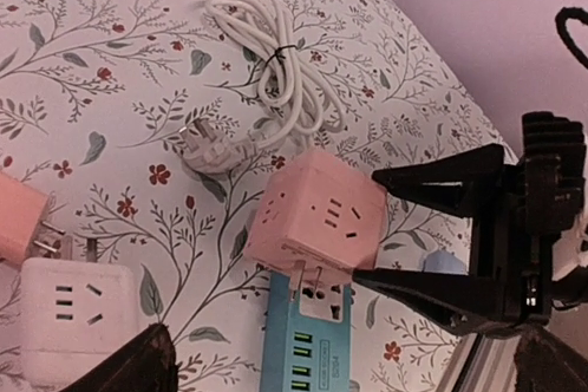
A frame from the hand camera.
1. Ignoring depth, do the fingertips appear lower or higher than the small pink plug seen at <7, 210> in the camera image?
lower
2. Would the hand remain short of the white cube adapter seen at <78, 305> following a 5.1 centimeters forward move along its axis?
nope
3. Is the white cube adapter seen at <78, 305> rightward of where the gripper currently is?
nope
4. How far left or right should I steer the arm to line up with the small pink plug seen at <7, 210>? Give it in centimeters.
17.8 centimeters to the left
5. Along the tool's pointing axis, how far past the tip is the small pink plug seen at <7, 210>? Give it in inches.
approximately 2.7 inches
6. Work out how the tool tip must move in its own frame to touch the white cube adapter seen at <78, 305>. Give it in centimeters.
11.7 centimeters to the left; 3.6 centimeters down; 3.7 centimeters forward
